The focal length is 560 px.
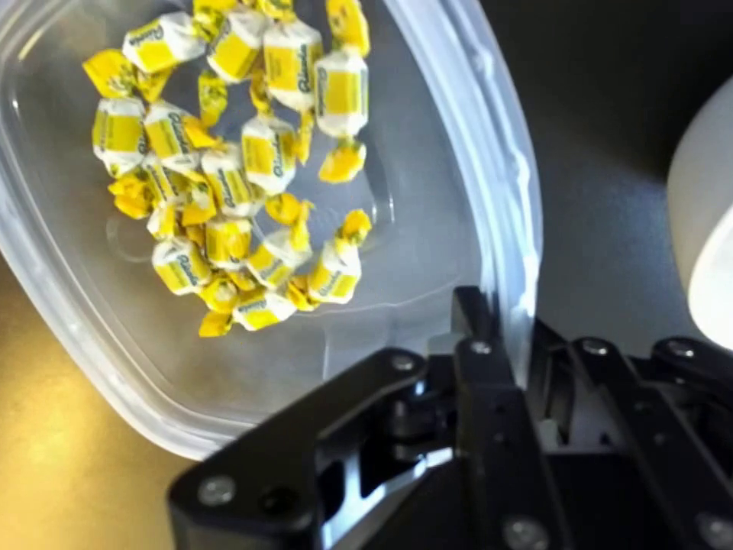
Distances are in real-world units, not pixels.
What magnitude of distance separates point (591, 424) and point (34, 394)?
0.328 m

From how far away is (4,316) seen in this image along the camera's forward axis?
0.287 metres

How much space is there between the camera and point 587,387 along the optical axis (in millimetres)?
110

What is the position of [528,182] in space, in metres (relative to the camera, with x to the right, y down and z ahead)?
(0.040, -0.023, 0.137)

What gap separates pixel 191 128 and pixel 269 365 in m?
0.102

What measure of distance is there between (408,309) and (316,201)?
56 millimetres

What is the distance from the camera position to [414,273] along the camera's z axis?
219 mm

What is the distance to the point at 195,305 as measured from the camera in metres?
0.236

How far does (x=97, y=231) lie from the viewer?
0.725 ft

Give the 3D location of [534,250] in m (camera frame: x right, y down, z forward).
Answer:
(0.043, -0.006, 0.142)

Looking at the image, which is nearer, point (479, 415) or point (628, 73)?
point (479, 415)

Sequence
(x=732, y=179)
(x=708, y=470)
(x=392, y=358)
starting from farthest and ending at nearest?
(x=732, y=179) > (x=392, y=358) > (x=708, y=470)

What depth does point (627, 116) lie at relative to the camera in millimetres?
241

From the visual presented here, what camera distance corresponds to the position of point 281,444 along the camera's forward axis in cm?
9.8

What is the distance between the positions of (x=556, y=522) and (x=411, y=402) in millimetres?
49

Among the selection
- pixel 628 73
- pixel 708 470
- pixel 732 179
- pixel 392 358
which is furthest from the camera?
pixel 628 73

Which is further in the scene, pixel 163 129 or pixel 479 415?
pixel 163 129

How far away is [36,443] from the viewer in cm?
35.9

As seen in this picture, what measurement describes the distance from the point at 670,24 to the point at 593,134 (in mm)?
50

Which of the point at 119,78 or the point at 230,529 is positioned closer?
the point at 230,529

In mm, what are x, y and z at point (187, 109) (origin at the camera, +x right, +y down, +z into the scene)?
(-61, -57, 195)

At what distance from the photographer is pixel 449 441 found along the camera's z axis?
0.125 meters

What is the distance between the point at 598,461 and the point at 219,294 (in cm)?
15.7
